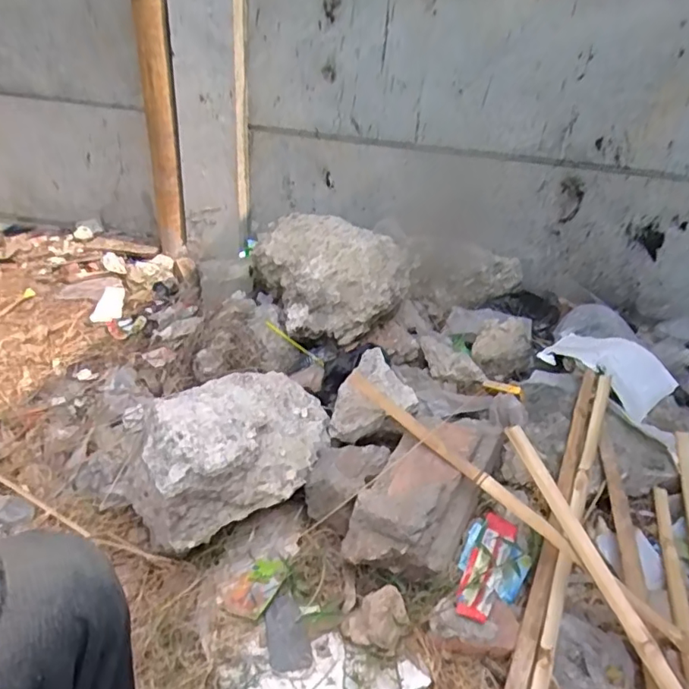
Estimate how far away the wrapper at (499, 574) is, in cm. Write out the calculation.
Edges: (509, 521), (464, 617)
Physical size ≈ 17.2 cm
Apparent size = √((509 − 464)² + (617 − 521)²) = 106 px
Focal length ≈ 550 px
Depth = focal length × physical size ÷ apparent size = 550 × 17.2 ÷ 106 = 89.2 cm
